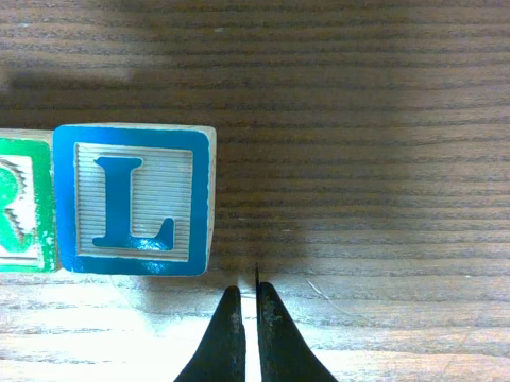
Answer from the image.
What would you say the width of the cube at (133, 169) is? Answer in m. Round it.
About 0.03m across.
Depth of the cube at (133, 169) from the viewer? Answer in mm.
Roughly 66mm from the viewpoint.
